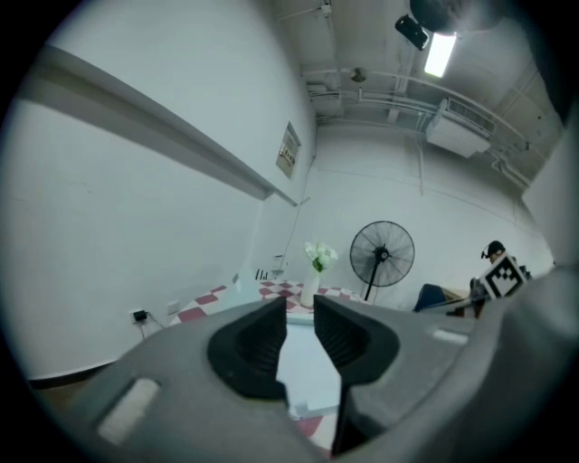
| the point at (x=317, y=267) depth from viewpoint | 23.6 inches |
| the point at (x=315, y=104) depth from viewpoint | 62.5 inches |
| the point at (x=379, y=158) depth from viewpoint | 66.4 inches |
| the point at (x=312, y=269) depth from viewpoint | 23.9 inches |
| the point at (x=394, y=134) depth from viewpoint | 63.0 inches |
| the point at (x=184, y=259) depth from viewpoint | 28.9 inches |
